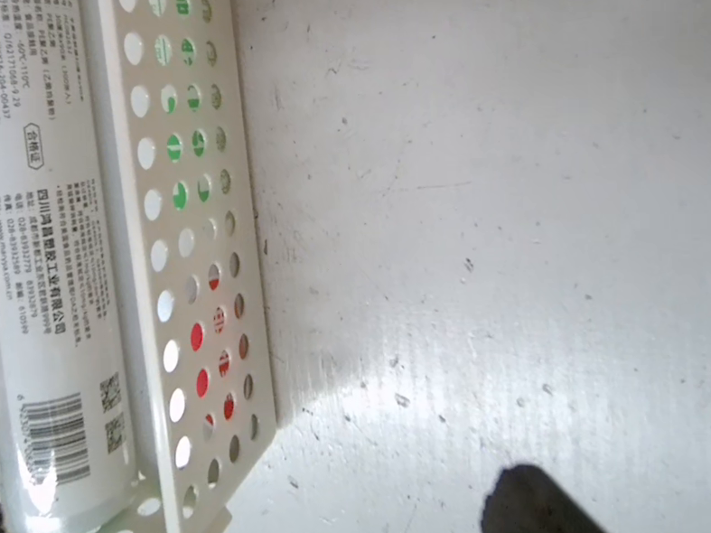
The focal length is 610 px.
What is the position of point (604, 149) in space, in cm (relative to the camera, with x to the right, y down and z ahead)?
(7.2, -3.5, 20.1)

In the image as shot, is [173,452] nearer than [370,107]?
Yes

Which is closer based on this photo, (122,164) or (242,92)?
(122,164)

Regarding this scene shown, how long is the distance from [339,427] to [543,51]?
0.484ft

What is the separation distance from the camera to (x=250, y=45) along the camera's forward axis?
0.733 feet

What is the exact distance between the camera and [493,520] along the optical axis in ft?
0.328

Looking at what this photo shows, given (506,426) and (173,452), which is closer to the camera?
(173,452)

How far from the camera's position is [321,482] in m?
0.262

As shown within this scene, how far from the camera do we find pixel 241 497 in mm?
277

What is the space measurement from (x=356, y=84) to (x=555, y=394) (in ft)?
0.379

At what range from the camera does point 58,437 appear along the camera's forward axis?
18.8 cm

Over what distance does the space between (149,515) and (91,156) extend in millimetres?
118

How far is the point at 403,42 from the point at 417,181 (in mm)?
45

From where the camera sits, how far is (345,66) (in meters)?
0.216

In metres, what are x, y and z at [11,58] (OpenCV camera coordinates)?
(-0.101, -0.057, 0.157)

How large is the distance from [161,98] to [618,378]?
163 millimetres

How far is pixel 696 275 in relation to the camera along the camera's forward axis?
0.669 feet

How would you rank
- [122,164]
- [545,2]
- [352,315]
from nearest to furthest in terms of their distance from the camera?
1. [122,164]
2. [545,2]
3. [352,315]

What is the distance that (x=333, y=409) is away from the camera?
0.826 ft

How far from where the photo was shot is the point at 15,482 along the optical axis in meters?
0.191

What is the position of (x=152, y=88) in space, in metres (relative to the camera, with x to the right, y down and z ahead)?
(-0.060, -0.049, 0.168)

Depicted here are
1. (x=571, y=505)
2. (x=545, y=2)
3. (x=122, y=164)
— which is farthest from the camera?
(x=545, y=2)
